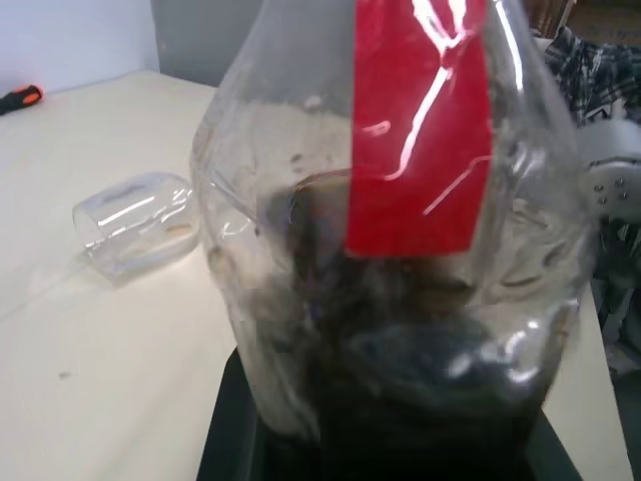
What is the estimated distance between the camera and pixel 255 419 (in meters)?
0.06

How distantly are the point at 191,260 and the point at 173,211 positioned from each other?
0.06 metres

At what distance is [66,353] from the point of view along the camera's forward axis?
24.4 centimetres

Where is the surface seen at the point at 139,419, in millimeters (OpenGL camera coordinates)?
(-99, -96, -215)

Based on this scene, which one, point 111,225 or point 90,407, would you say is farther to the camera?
point 111,225

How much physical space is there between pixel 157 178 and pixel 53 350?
17.1 cm

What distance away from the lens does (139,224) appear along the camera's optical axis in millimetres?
341

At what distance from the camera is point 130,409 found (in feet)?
0.72

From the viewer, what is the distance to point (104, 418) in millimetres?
214

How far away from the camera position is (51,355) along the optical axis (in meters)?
0.24

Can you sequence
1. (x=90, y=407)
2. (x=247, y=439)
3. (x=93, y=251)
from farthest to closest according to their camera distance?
1. (x=93, y=251)
2. (x=90, y=407)
3. (x=247, y=439)

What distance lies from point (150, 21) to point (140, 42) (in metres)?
0.05

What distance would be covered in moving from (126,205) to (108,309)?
0.355 ft

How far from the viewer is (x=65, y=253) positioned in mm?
312

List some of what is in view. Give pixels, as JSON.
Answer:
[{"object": "red label", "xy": [416, 131]}]

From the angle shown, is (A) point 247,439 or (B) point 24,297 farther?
(B) point 24,297

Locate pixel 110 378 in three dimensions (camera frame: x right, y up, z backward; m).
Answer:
(-0.125, -0.080, -0.233)

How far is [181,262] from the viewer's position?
1.047 ft
